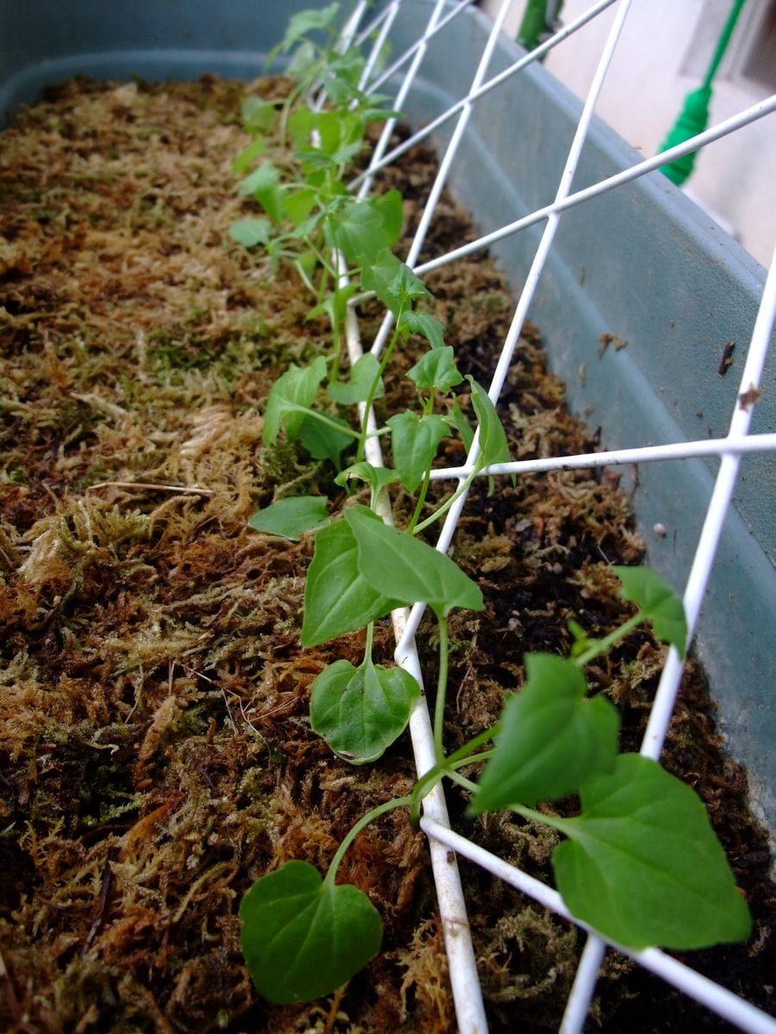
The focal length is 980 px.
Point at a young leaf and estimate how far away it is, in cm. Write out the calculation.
Pixel: (647, 863)
Endpoints: (584, 785), (714, 942)
Apparent size = sqrt((714 - 584)^2 + (942 - 785)^2) = 204 px
Physical size ≈ 4.5 cm
Distance from the camera = focal length * physical size / apparent size = 980 * 4.5 / 204 = 21.6 cm
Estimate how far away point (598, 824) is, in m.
0.226
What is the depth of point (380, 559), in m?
0.242
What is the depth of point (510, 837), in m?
0.288
